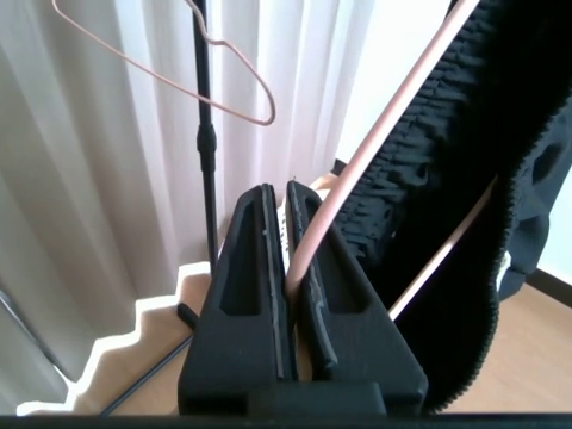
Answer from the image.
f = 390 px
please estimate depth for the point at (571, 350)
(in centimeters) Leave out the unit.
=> 130.8
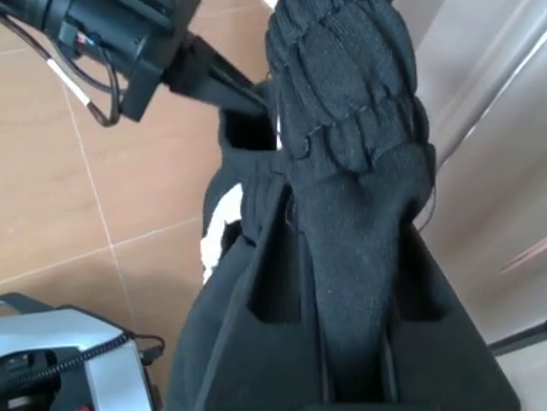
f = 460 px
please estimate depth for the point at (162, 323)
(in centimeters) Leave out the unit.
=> 124.3
